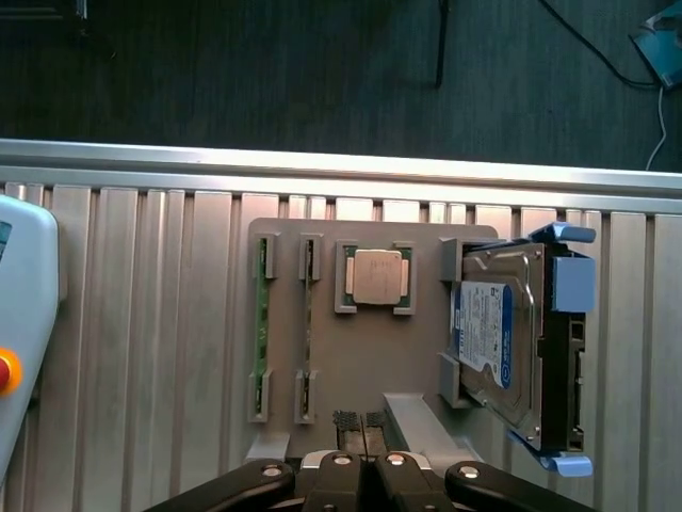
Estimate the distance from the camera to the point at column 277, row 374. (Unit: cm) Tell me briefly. Maybe 34 centimeters.
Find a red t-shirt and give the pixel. No red t-shirt in view, so I can't say.
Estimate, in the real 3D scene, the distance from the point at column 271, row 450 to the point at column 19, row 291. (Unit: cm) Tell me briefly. Best guess: 22 centimeters.
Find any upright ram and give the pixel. column 309, row 347
